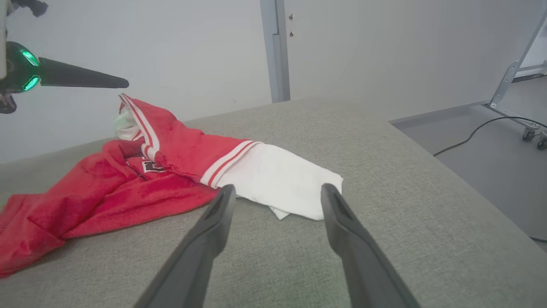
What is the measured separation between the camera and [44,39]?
0.383m

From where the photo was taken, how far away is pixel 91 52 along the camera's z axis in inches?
16.60

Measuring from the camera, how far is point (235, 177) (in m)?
0.223

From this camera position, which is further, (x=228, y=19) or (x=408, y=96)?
(x=408, y=96)

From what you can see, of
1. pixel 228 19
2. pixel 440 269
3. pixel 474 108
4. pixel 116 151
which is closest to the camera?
pixel 440 269

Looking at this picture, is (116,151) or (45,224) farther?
(116,151)

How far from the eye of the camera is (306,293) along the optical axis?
0.167m

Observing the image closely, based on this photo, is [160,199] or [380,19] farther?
[380,19]

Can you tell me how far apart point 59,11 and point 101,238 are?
0.446 meters

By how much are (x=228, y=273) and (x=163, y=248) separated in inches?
2.73

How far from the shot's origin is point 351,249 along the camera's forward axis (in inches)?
2.93

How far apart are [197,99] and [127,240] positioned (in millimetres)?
411

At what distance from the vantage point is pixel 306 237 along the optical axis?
198mm

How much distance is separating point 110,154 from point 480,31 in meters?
1.166

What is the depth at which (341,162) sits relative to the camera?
0.269m

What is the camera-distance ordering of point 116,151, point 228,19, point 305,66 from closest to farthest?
point 116,151
point 228,19
point 305,66

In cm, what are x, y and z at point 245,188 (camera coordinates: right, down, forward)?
(-2.8, 3.6, 22.0)

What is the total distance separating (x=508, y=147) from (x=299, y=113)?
0.990 m

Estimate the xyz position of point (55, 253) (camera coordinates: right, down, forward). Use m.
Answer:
(-0.217, 0.100, 0.201)

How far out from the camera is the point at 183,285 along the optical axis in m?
0.061

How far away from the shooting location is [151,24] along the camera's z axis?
16.99 inches

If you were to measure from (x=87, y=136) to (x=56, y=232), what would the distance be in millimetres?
425

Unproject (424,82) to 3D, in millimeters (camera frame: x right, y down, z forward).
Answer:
(590, -275, 807)
